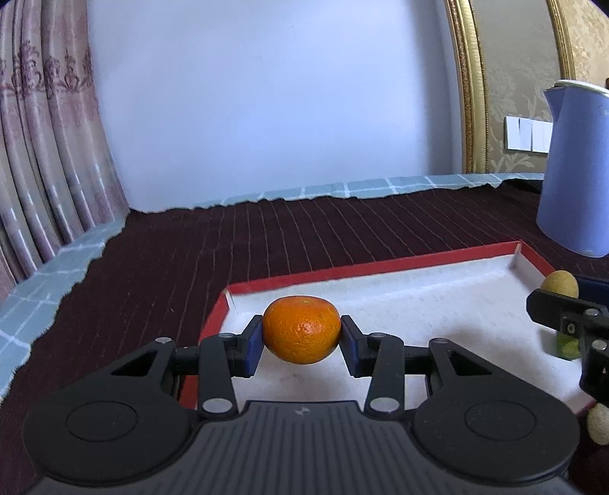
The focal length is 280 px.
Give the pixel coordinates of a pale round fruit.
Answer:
(597, 422)

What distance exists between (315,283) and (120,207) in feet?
3.633

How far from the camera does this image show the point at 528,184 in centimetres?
42.1

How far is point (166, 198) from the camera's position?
976 millimetres

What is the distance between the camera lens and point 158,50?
0.687 metres

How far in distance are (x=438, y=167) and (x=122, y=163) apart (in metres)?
1.141

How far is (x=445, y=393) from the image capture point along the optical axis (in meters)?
0.061

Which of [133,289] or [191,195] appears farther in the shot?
[191,195]

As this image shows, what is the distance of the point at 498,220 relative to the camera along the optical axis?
361mm

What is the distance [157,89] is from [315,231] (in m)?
0.817

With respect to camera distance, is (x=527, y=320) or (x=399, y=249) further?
(x=399, y=249)

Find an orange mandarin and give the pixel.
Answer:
(302, 329)

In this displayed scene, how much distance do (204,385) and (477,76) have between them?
0.787 m

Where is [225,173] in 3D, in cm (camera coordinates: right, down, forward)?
(-25.3, -26.3, 89.1)

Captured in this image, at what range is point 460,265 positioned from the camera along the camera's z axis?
0.831ft

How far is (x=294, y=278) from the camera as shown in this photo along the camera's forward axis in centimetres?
26.1

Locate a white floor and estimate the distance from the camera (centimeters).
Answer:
(393, 311), 24.4 centimeters

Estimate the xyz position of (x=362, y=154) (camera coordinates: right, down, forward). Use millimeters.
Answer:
(176, -291, 785)

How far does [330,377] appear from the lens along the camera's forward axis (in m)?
0.198

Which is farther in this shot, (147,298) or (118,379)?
(147,298)
